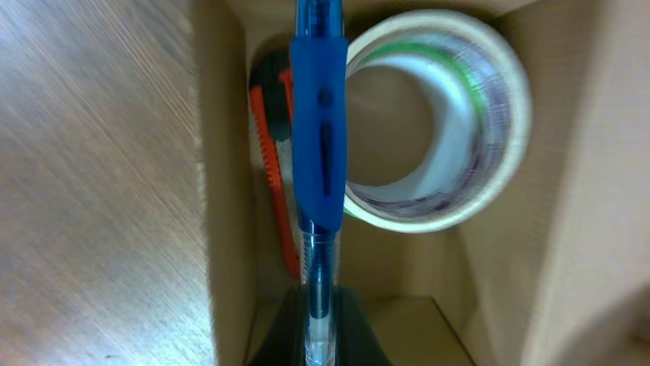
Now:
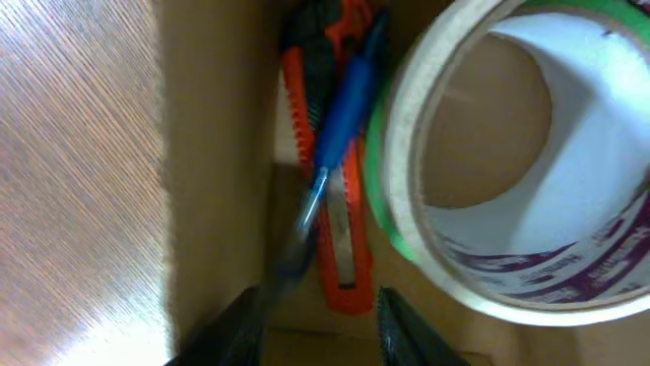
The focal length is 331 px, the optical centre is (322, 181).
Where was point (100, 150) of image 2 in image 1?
[95, 160]
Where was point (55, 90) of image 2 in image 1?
[61, 117]
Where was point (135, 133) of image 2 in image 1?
[123, 146]
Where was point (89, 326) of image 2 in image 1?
[82, 309]
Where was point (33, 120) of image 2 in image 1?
[42, 140]
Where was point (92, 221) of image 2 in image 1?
[87, 216]
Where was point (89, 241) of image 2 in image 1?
[84, 233]
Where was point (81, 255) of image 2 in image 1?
[77, 246]
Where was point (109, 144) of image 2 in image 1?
[102, 155]
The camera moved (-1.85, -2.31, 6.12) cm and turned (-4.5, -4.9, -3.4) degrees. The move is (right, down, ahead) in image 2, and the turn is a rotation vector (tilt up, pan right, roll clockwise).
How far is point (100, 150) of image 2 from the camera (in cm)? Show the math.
Match in image 1: (95, 160)
Lens distortion: small
With the camera's turn undone = (95, 160) rotated by (4.5, 4.9, 3.4) degrees = (135, 123)
Parallax in x = 135 - 100 = 35 px
Pixels from centre = 135 - 322 = -187 px
Depth = (focal length * move right - pixels from centre * move ahead) / parallax = (331 * (-1.85) - (-187) * 6.12) / 35 = (-612.35 - (-1144.44)) / 35 = 532.09 / 35 = 15.2 cm
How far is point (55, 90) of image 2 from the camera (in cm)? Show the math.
Match in image 1: (61, 117)
Lens distortion: small
With the camera's turn undone = (61, 117) rotated by (4.5, 4.9, 3.4) degrees = (104, 80)
Parallax in x = 104 - 55 = 49 px
Pixels from centre = 104 - 322 = -218 px
Depth = (focal length * move right - pixels from centre * move ahead) / parallax = (331 * (-1.85) - (-218) * 6.12) / 49 = (-612.35 - (-1334.16)) / 49 = 721.81 / 49 = 14.7 cm
